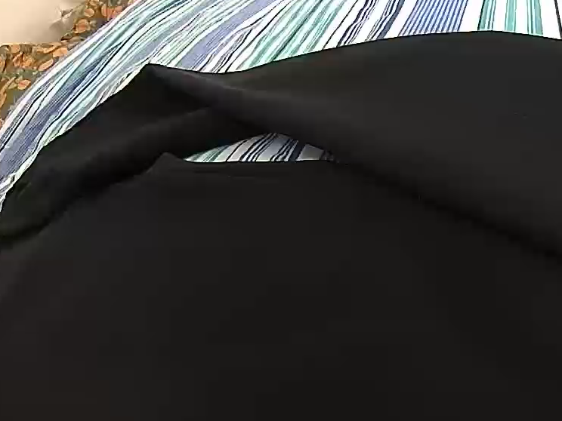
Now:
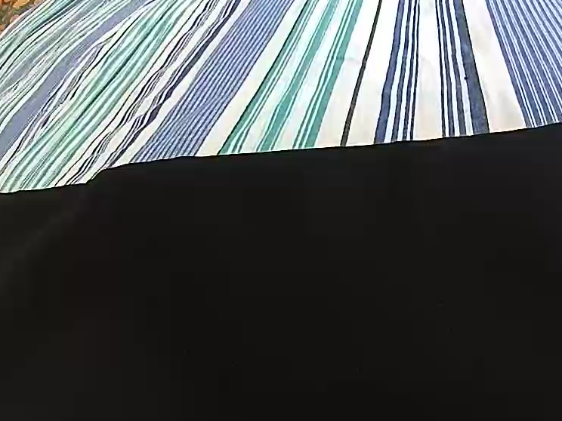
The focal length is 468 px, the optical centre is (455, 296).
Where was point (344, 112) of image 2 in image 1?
out of view
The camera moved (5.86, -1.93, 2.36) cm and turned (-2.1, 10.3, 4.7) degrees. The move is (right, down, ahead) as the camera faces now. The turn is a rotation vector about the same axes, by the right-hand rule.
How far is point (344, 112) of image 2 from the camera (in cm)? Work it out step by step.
In image 1: out of view, so can't triangulate
Depth by eye: about 19.7 cm
